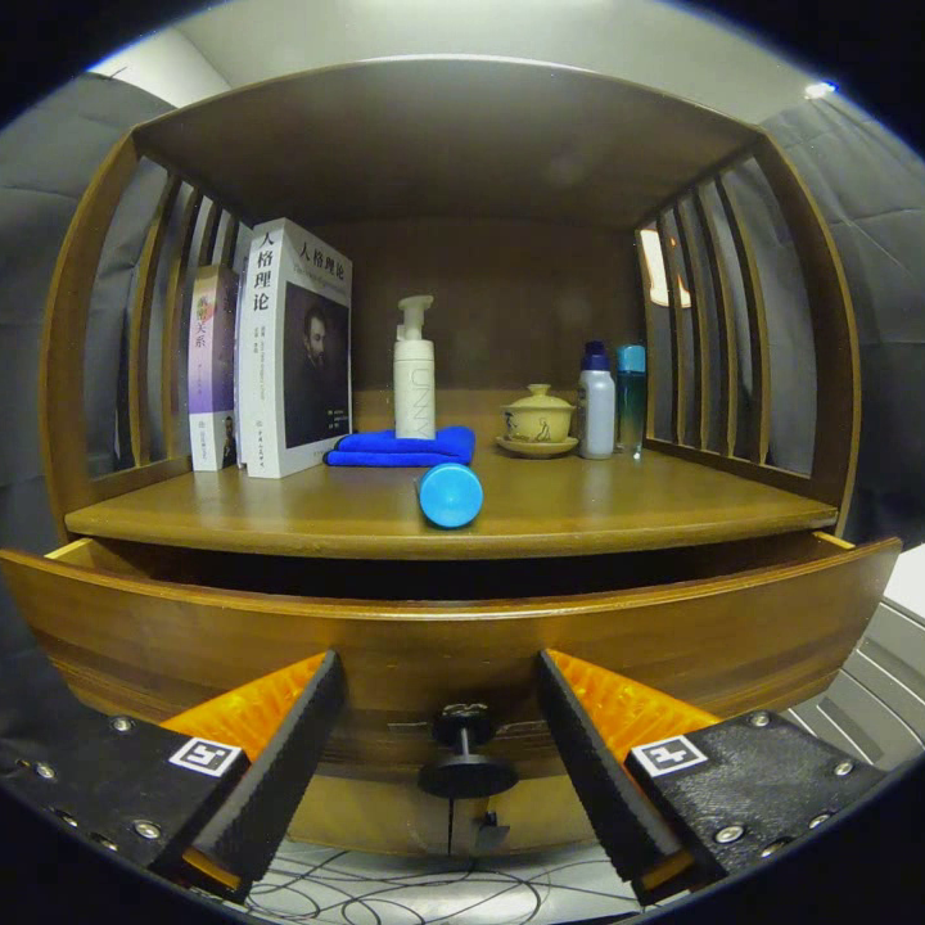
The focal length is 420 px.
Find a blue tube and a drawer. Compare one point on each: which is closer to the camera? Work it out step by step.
Blue tube: pixel (449, 496), depth: about 21.5 cm
Drawer: pixel (221, 628), depth: about 14.0 cm
Depths: 14.0 < 21.5
Closer: drawer
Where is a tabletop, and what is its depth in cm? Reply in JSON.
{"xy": [634, 508], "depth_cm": 25.0}
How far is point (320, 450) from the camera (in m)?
0.419
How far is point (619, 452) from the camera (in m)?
0.461
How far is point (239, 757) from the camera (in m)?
0.066
